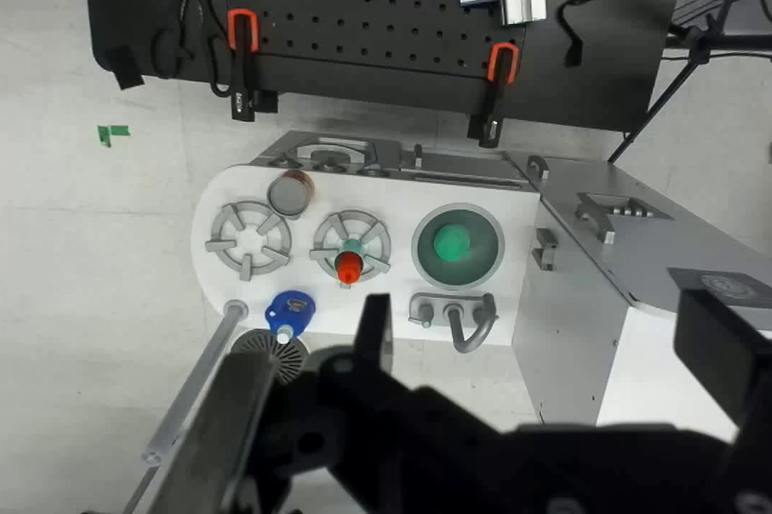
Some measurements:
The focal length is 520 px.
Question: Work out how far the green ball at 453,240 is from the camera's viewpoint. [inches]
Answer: The distance from the camera to the green ball at 453,240 is 36.9in.

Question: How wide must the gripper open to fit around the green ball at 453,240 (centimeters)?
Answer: The width across the green ball at 453,240 works out to 6.5cm.

